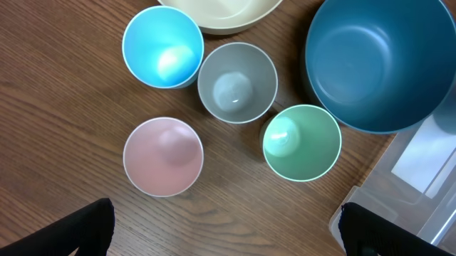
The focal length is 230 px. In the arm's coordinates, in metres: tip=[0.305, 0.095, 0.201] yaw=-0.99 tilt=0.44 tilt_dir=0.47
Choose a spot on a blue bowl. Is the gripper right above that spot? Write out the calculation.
Blue bowl: at (380, 45)
Going straight down, the gripper lands at: (220, 150)
Offset right in the picture ≈ 0.213 m
Offset up in the picture ≈ 0.142 m
Picture right, in the arm's axes = (cos(yaw), sin(yaw)) = (cos(-0.99), sin(-0.99)) = (0.549, -0.836)
Picture up, in the arm's axes = (-sin(yaw), cos(yaw)) = (0.836, 0.549)
Move = offset right · picture right + offset up · picture up = 0.213 · (0.549, -0.836) + 0.142 · (0.836, 0.549) = (0.236, -0.100) m
Target = tip + move = (0.305, 0.095) + (0.236, -0.100) = (0.541, -0.005) m
Length of the move = √(0.236² + (-0.100)²) = 0.256 m
Lined up (within 0.02 m)? 0.256 ≥ 0.02, so no
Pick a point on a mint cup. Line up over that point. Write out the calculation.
Mint cup: at (300, 136)
Going straight down, the gripper lands at: (220, 150)
Offset right in the picture ≈ 0.105 m
Offset up in the picture ≈ 0.020 m
Picture right, in the arm's axes = (cos(yaw), sin(yaw)) = (cos(-0.99), sin(-0.99)) = (0.549, -0.836)
Picture up, in the arm's axes = (-sin(yaw), cos(yaw)) = (0.836, 0.549)
Move = offset right · picture right + offset up · picture up = 0.105 · (0.549, -0.836) + 0.020 · (0.836, 0.549) = (0.074, -0.077) m
Target = tip + move = (0.305, 0.095) + (0.074, -0.077) = (0.379, 0.018) m
Length of the move = √(0.074² + (-0.077)²) = 0.107 m
Already lined up (within 0.02 m)? 0.107 ≥ 0.02, so no
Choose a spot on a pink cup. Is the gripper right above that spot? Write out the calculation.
Pink cup: at (164, 155)
Going straight down, the gripper lands at: (220, 150)
Offset right in the picture ≈ -0.072 m
Offset up in the picture ≈ -0.006 m
Picture right, in the arm's axes = (cos(yaw), sin(yaw)) = (cos(-0.99), sin(-0.99)) = (0.549, -0.836)
Picture up, in the arm's axes = (-sin(yaw), cos(yaw)) = (0.836, 0.549)
Move = offset right · picture right + offset up · picture up = -0.072 · (0.549, -0.836) + (-0.006) · (0.836, 0.549) = (-0.045, 0.057) m
Target = tip + move = (0.305, 0.095) + (-0.045, 0.057) = (0.260, 0.152) m
Length of the move = √((-0.045)² + 0.057²) = 0.073 m
Lined up (within 0.02 m)? 0.073 ≥ 0.02, so no
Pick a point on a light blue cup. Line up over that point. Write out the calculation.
Light blue cup: at (162, 43)
Going straight down, the gripper lands at: (220, 150)
Offset right in the picture ≈ -0.072 m
Offset up in the picture ≈ 0.132 m
Picture right, in the arm's axes = (cos(yaw), sin(yaw)) = (cos(-0.99), sin(-0.99)) = (0.549, -0.836)
Picture up, in the arm's axes = (-sin(yaw), cos(yaw)) = (0.836, 0.549)
Move = offset right · picture right + offset up · picture up = -0.072 · (0.549, -0.836) + 0.132 · (0.836, 0.549) = (0.071, 0.133) m
Target = tip + move = (0.305, 0.095) + (0.071, 0.133) = (0.376, 0.228) m
Length of the move = √(0.071² + 0.133²) = 0.151 m
Already lined up (within 0.02 m)? 0.151 ≥ 0.02, so no
